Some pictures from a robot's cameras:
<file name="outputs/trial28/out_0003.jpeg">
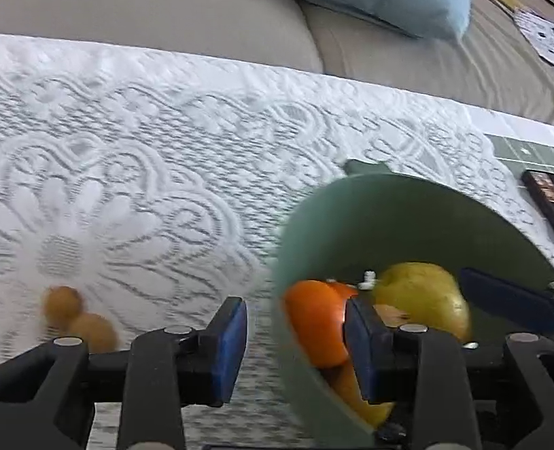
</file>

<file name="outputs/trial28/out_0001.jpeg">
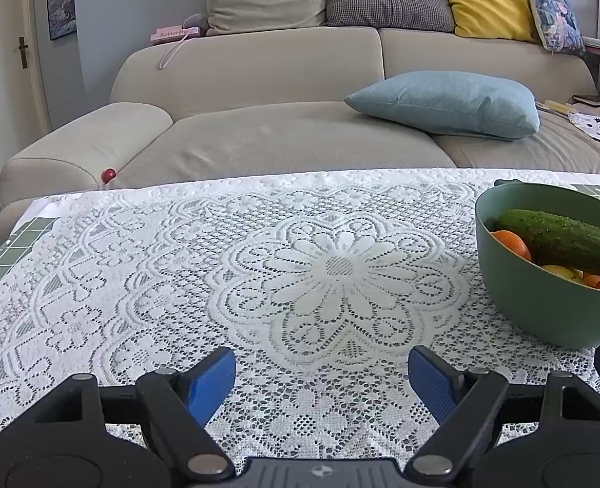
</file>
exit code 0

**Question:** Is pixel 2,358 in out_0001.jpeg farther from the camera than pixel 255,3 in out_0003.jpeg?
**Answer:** no

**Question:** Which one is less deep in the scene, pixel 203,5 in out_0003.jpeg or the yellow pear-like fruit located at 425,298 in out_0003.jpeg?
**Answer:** the yellow pear-like fruit located at 425,298 in out_0003.jpeg

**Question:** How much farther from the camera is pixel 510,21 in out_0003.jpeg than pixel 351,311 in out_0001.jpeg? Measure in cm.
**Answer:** 65.3 cm

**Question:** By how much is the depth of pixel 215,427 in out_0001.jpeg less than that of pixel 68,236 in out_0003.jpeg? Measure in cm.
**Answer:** 8.0 cm

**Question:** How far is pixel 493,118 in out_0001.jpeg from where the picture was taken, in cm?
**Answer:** around 72.1 cm

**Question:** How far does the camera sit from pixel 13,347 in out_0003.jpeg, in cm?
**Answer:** around 25.0 cm

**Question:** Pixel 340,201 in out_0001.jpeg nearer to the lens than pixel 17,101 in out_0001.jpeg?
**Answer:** yes

